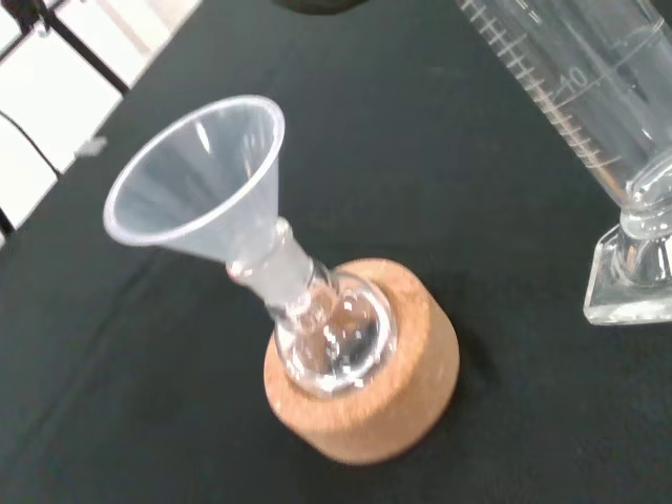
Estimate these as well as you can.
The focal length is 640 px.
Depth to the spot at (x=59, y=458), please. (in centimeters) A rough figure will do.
37
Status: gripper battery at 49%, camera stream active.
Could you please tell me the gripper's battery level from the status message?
The gripper's battery level is 49%.
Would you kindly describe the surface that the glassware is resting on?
A black, cloth-like tabletop
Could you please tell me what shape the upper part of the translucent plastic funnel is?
The upper part of the funnel is shaped like a cone.
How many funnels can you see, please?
There is one funnel.
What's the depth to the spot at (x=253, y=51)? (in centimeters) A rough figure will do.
58
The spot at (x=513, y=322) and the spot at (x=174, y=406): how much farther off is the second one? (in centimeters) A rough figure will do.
8
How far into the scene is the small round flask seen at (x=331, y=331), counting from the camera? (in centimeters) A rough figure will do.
25
